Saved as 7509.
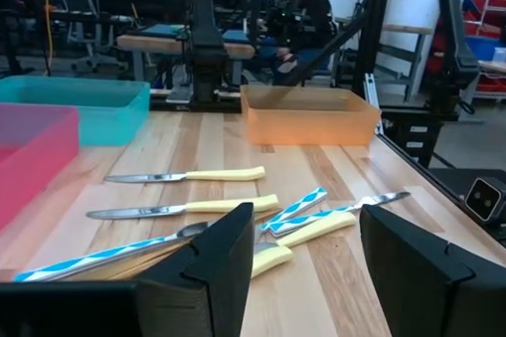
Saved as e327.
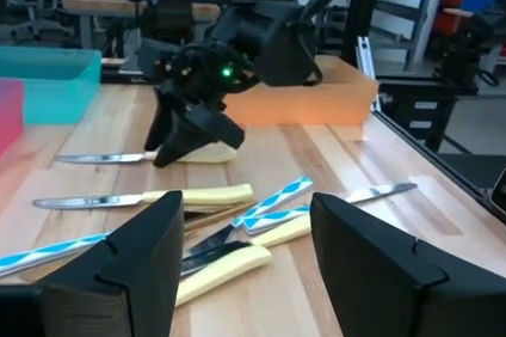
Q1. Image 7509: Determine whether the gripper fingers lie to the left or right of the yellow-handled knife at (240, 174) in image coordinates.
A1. right

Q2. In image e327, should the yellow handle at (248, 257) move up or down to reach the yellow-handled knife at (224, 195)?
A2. up

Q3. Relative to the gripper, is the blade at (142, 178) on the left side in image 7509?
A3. yes

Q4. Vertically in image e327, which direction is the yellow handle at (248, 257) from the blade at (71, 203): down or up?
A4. down

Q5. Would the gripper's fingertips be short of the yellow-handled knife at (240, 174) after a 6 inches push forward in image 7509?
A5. yes

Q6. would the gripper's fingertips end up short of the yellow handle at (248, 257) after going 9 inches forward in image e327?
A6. no

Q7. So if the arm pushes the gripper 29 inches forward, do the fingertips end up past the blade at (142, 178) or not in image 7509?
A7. yes

